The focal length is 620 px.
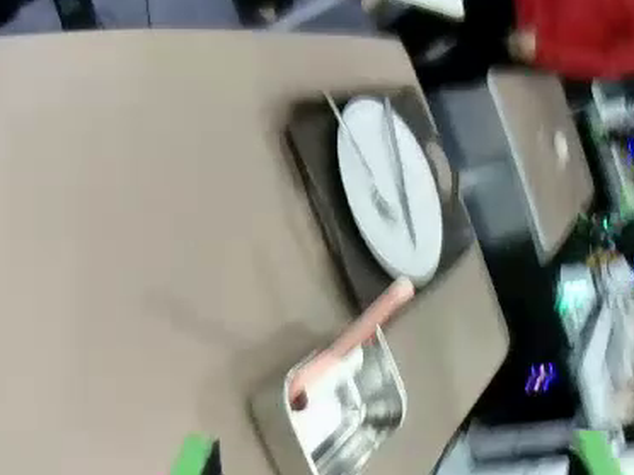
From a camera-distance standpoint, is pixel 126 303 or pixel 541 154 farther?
pixel 541 154

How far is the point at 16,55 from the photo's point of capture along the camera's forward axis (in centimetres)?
45.0

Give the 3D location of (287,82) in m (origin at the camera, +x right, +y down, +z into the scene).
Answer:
(-0.039, -0.190, 0.747)

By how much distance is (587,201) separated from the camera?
244.3 centimetres

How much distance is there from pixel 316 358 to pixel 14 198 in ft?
0.999

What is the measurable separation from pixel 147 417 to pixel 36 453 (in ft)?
0.340

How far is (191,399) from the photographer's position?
509 mm

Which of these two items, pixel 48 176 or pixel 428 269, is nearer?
pixel 48 176

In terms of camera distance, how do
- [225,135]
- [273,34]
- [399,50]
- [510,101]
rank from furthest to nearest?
[510,101]
[399,50]
[273,34]
[225,135]

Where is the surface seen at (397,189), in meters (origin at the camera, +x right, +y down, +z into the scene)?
(0.114, -0.068, 0.871)

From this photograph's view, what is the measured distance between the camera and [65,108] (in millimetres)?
483

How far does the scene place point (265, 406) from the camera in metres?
0.544

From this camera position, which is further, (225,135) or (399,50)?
(399,50)

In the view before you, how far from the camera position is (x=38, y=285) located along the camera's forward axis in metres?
0.424

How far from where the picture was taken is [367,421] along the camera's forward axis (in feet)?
2.219

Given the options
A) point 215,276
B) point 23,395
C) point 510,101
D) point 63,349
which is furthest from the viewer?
point 510,101

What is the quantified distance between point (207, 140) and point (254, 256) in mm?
126

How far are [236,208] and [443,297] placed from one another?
43.5 cm

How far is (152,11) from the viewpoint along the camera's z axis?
175.4cm

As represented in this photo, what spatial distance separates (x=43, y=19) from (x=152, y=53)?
1.093m

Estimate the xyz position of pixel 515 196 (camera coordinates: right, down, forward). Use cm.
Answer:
(62.3, -13.4, 188.4)

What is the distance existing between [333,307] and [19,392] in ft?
1.279

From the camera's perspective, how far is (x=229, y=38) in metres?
0.677
